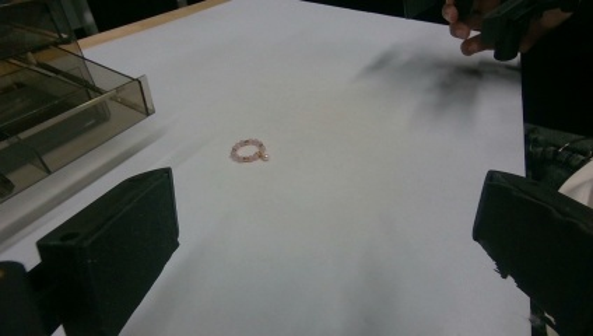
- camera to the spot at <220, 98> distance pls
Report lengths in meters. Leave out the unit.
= 0.307
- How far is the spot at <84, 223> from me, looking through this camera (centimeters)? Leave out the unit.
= 6.2
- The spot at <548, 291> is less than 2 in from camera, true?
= no
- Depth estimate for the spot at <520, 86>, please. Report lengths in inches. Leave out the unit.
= 14.0
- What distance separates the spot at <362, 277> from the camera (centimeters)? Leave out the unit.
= 17.2
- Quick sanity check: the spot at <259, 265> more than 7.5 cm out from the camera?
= yes
